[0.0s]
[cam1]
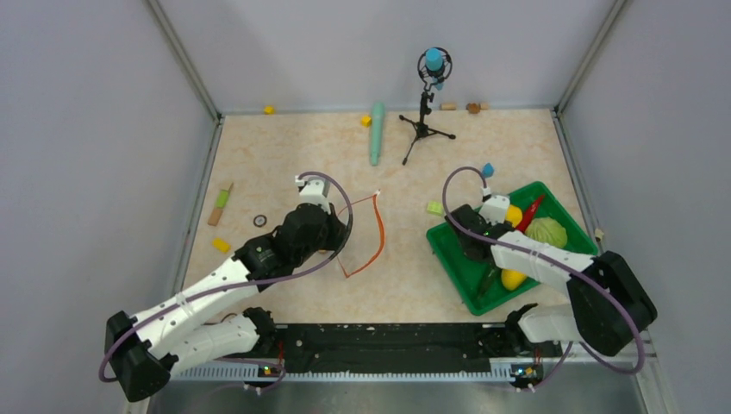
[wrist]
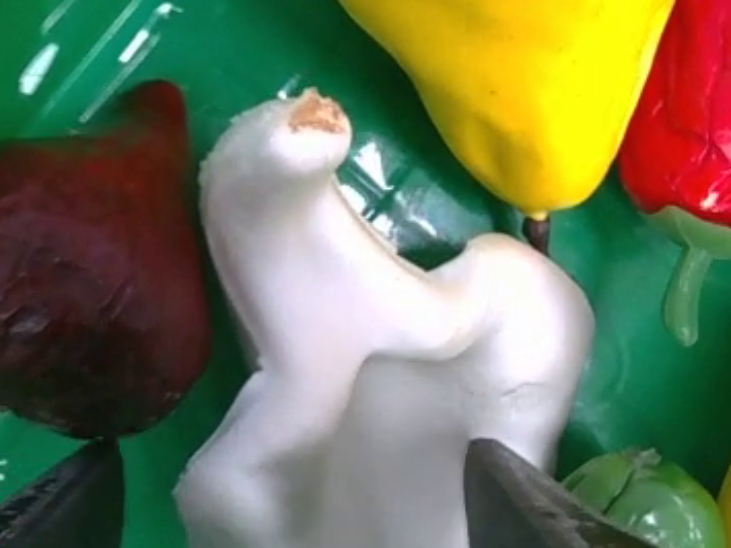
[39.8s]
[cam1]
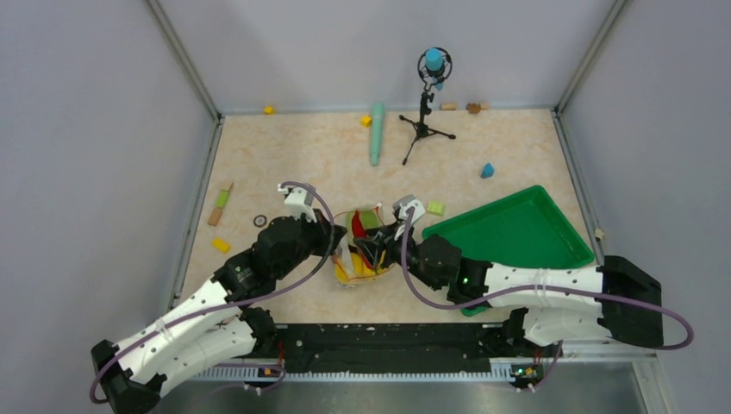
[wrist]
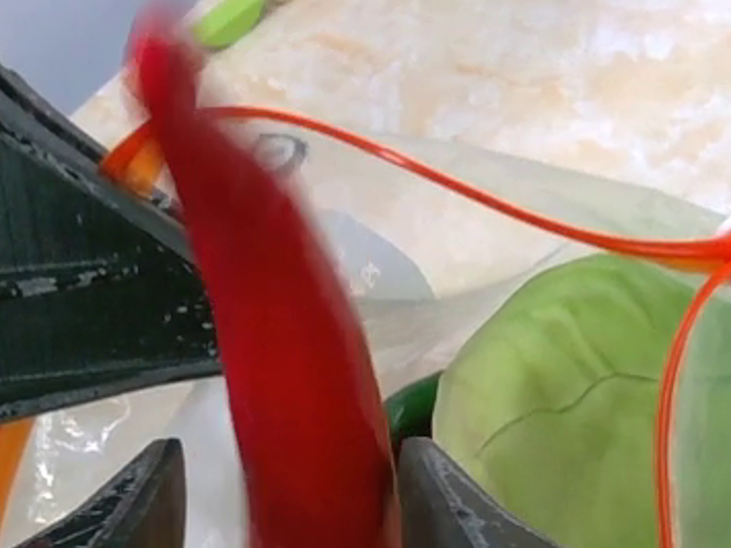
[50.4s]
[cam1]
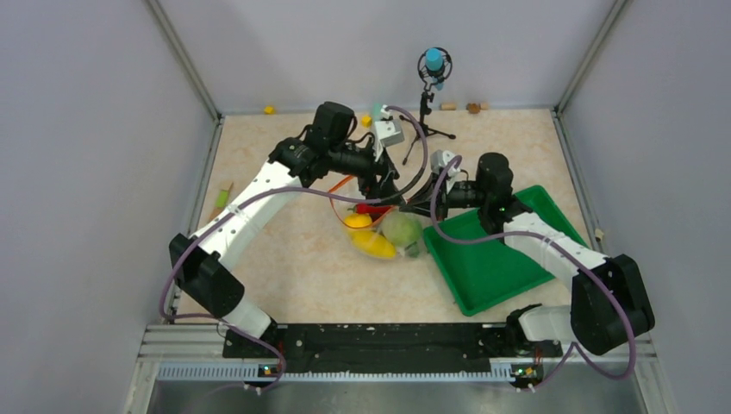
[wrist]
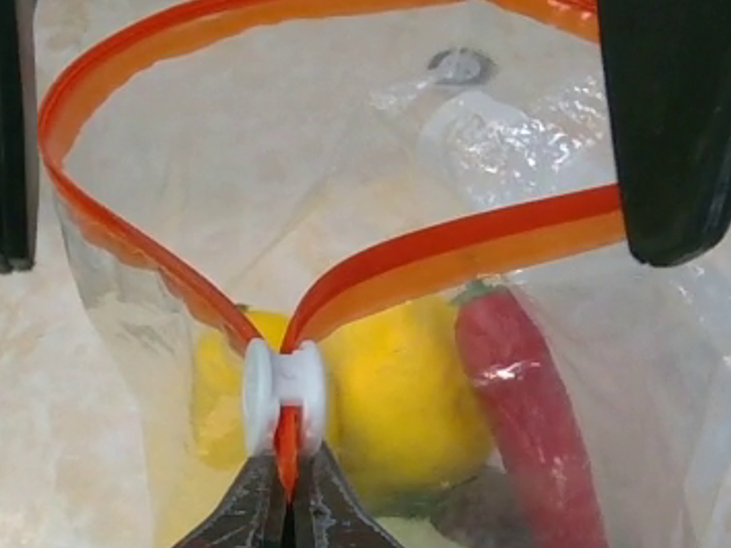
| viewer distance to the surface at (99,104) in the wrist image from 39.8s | 62.4 centimeters. |
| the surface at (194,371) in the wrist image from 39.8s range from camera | 17.4 centimeters. |
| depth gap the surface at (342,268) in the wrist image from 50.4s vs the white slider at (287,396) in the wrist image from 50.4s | 2.3 centimeters. |
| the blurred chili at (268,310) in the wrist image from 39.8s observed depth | 12.7 centimeters. |
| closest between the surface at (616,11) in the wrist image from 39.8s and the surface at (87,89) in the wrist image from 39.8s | The surface at (616,11) in the wrist image from 39.8s. |
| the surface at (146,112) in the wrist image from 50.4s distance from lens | 55.5 centimeters. |
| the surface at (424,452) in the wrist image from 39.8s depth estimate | 13.4 centimeters. |
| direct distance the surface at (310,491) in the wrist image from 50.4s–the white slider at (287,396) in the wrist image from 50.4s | 1.5 centimeters. |
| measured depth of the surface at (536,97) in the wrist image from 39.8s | 48.9 centimeters. |
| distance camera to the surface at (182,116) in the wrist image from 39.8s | 12.2 centimeters. |
